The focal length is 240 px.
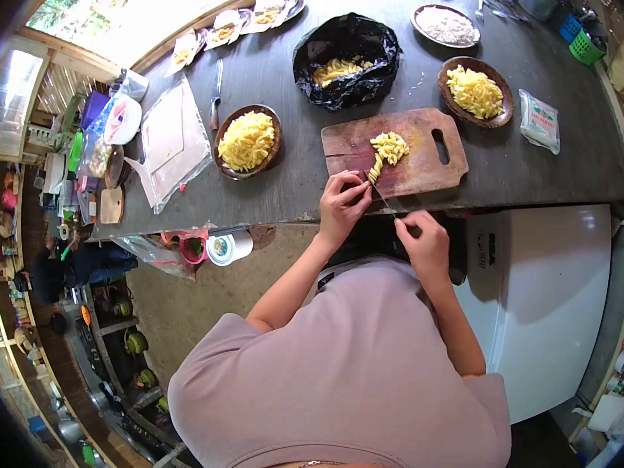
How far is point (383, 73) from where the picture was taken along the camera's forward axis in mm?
418

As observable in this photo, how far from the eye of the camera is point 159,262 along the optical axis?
1343 mm

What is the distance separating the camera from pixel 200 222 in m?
0.618

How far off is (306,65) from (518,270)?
0.742 m

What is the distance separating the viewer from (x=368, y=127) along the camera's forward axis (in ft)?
1.514

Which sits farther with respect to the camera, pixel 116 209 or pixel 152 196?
pixel 116 209

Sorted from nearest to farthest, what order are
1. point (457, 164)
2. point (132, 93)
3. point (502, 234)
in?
point (457, 164)
point (502, 234)
point (132, 93)

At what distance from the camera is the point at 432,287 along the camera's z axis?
0.358m

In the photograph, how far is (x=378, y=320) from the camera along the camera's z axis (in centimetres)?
31.2

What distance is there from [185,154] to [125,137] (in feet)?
1.362

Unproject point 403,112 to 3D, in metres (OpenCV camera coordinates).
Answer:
(0.193, -0.260, 0.436)

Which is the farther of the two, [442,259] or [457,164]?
[457,164]

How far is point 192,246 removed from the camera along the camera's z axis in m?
1.569

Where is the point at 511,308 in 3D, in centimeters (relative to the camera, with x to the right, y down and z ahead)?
(53.6, 21.1, 46.1)

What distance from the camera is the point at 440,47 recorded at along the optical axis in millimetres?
397

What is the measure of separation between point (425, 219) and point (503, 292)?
0.399 metres

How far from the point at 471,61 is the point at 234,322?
0.749 m

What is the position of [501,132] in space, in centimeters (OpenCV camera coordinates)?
(42.8, -22.8, 38.0)

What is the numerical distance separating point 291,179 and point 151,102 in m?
0.767

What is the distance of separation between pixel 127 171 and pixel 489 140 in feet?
3.874

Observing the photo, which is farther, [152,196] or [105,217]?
[105,217]

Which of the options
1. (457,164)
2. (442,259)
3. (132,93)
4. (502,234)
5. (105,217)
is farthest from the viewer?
(105,217)

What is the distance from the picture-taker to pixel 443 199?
44.4 centimetres
